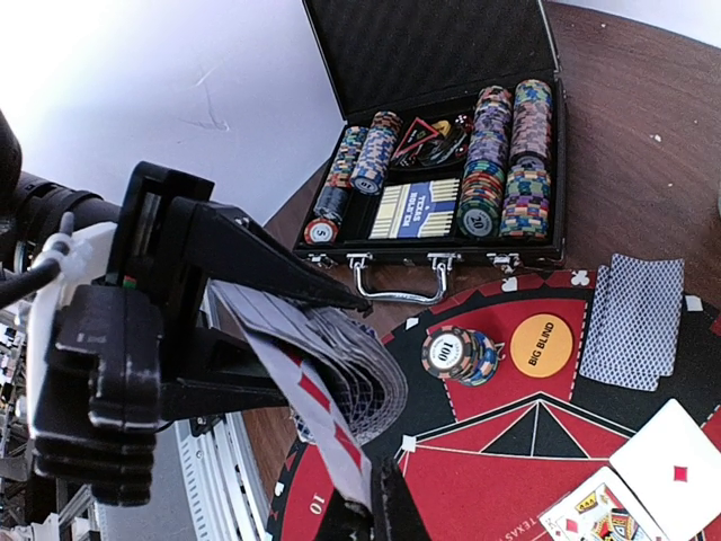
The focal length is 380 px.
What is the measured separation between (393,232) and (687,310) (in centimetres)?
27.0

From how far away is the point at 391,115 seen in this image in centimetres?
44.4

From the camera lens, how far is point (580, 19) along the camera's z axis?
1.260ft

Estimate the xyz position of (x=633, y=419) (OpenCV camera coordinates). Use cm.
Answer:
(17.9, 10.2, 19.9)

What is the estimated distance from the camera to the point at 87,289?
7.3cm

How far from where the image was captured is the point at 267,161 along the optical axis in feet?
1.95

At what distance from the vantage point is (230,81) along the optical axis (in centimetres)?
48.9

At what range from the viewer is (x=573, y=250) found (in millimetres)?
282

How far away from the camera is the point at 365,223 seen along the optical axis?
0.41 meters

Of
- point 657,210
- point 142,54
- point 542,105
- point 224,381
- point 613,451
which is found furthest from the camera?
point 142,54

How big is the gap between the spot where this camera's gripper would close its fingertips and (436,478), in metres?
0.21

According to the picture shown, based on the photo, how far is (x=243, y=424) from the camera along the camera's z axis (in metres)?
0.41

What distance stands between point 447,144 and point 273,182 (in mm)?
333

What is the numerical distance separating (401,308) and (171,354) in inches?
9.80

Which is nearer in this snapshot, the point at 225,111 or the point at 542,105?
the point at 542,105

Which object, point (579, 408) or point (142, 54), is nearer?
point (579, 408)

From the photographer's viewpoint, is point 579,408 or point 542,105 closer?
point 579,408

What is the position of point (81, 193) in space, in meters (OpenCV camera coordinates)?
(-0.122, -0.032, 0.131)

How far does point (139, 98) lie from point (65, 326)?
0.53m

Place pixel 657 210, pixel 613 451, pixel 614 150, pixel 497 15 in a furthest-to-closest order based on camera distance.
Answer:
1. pixel 497 15
2. pixel 614 150
3. pixel 657 210
4. pixel 613 451

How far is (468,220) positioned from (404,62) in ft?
0.78

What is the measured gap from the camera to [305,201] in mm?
537

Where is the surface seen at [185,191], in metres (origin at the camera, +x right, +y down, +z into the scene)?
(-0.068, -0.029, 0.131)

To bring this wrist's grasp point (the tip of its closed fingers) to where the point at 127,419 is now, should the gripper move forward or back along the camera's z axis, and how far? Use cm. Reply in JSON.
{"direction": "back", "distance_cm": 4.0}

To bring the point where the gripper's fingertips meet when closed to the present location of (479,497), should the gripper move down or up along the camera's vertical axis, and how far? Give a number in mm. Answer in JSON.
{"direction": "down", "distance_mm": 113}

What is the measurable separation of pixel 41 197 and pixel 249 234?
0.321ft

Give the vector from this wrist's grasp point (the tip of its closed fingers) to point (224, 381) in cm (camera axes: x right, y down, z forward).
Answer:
(-5.6, -1.1, 4.4)
